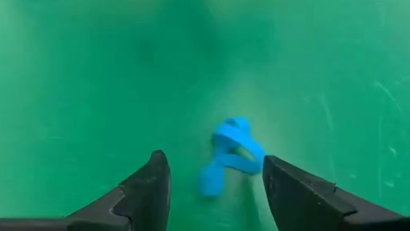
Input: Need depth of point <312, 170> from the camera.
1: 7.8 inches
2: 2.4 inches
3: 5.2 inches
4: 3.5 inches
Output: 3
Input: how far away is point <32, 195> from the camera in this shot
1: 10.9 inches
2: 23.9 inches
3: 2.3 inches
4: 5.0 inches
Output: 4
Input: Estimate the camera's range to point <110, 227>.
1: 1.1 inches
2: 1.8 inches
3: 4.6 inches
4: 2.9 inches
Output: 2
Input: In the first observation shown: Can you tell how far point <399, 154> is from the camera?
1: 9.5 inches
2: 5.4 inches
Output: 2
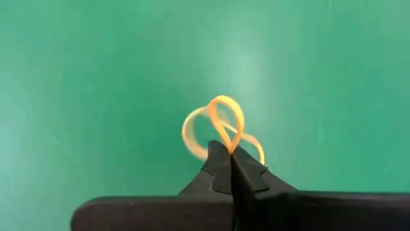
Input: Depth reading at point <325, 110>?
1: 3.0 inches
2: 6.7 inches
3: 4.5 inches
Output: 2
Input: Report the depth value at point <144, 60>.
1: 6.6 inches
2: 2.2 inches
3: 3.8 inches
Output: 1
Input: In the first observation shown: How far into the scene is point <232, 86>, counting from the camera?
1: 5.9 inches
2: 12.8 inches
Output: 1
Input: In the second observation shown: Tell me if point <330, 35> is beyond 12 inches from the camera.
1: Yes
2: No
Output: 2
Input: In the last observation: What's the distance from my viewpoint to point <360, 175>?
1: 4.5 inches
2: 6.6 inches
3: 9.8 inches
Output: 2
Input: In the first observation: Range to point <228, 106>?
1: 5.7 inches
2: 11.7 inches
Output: 1
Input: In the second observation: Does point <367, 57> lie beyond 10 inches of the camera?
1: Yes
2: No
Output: 2
